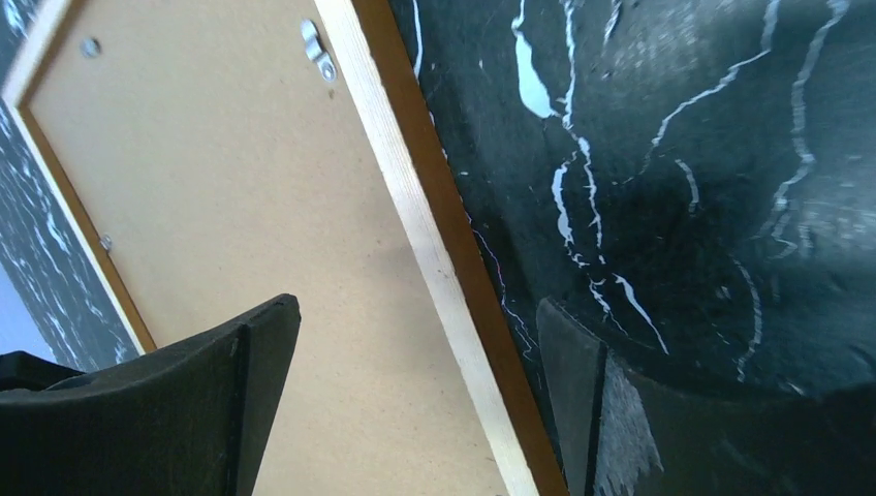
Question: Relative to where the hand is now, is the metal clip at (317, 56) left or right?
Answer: left

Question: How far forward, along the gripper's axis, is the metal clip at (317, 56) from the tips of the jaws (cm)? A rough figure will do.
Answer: 9

